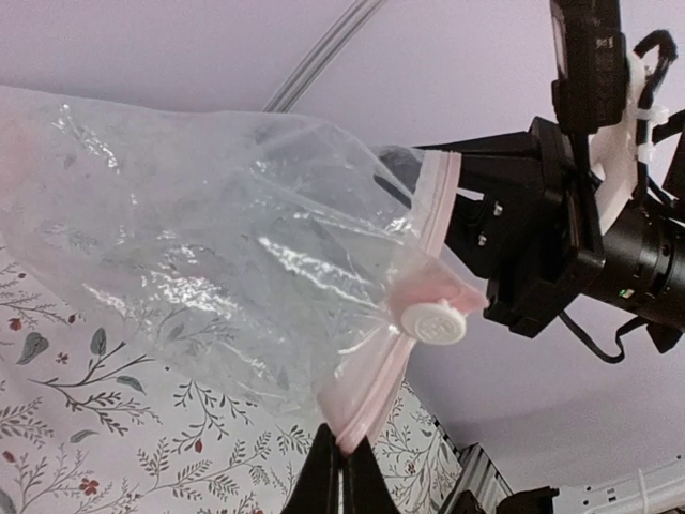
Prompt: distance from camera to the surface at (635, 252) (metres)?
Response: 0.132 m from the camera.

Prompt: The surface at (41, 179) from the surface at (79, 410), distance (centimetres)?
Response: My estimate is 24.4 cm.

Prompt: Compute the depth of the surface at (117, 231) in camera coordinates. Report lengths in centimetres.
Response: I'd estimate 32.2 cm.

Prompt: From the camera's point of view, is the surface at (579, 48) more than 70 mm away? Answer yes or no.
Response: yes

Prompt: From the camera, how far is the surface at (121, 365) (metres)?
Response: Close to 0.260 m.

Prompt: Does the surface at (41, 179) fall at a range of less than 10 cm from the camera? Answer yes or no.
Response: no

